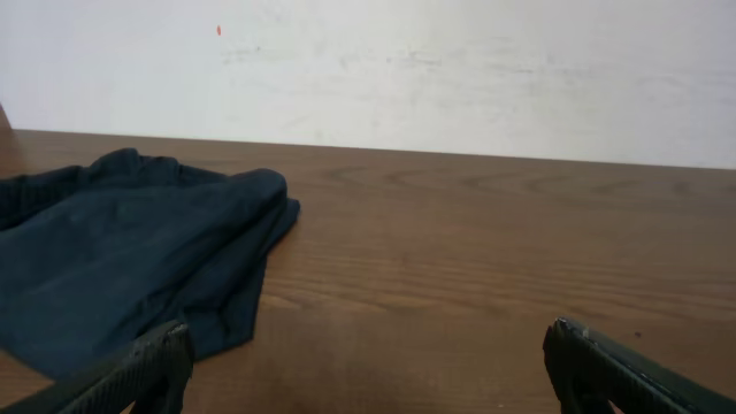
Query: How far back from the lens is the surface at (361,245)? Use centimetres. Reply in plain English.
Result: The estimated depth of the surface at (361,245) from the camera is 39.5 centimetres.
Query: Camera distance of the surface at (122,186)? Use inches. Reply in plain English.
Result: Seen from the camera, the surface at (122,186) lies at a depth of 15.9 inches.
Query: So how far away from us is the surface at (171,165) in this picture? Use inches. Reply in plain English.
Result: The camera sees the surface at (171,165) at a depth of 17.3 inches.
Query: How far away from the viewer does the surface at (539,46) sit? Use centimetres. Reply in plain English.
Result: The depth of the surface at (539,46) is 53.6 centimetres.
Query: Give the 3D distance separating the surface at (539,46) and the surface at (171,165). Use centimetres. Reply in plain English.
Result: Straight-line distance, the surface at (539,46) to the surface at (171,165): 52.3 centimetres.
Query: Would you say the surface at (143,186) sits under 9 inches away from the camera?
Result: no
